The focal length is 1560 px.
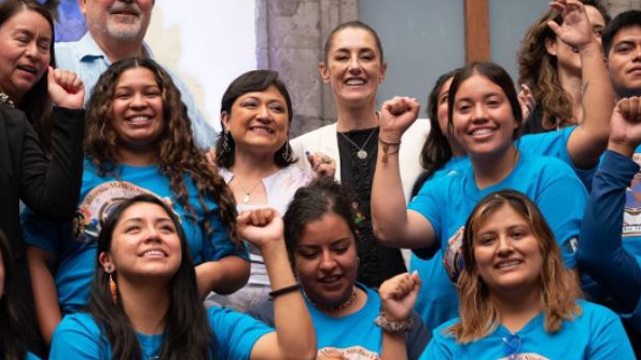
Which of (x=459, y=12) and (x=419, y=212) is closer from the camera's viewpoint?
(x=419, y=212)

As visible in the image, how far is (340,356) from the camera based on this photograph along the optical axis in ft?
15.1

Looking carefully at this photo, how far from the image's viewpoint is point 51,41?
17.9ft

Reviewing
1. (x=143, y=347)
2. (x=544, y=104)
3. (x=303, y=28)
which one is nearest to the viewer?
(x=143, y=347)

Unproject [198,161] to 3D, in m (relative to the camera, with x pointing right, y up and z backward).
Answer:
(-0.39, 0.06, -5.05)

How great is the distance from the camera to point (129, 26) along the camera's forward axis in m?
5.86

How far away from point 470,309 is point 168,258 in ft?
2.95

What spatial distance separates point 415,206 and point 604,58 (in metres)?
0.90

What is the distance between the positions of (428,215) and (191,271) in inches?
34.7

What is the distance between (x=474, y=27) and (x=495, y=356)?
401 cm

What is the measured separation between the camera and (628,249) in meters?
4.98

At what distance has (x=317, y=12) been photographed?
26.2 feet

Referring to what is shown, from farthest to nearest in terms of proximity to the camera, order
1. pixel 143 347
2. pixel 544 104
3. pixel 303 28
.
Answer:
pixel 303 28, pixel 544 104, pixel 143 347

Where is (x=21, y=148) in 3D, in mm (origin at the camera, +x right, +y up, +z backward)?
(-930, 98, -4879)

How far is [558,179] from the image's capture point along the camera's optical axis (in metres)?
4.91

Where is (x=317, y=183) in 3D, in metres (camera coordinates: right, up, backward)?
(-0.01, -0.01, -5.17)

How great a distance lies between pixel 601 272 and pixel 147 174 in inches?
58.0

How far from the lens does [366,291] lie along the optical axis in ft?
16.5

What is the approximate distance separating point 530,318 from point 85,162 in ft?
5.00

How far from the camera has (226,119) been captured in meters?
5.57

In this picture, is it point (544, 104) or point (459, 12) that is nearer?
point (544, 104)

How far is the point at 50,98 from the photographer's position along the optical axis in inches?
212
